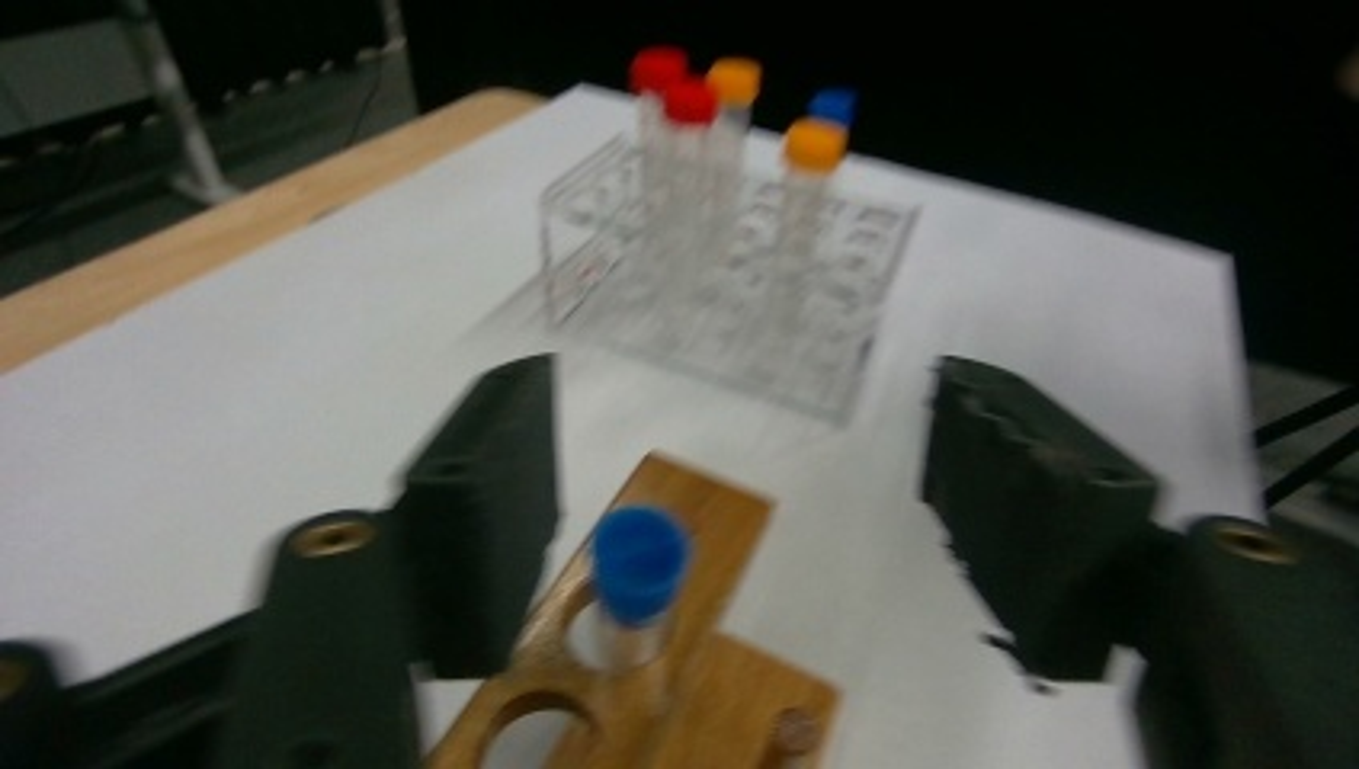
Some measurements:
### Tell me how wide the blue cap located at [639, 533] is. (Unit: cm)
1.4 centimetres.

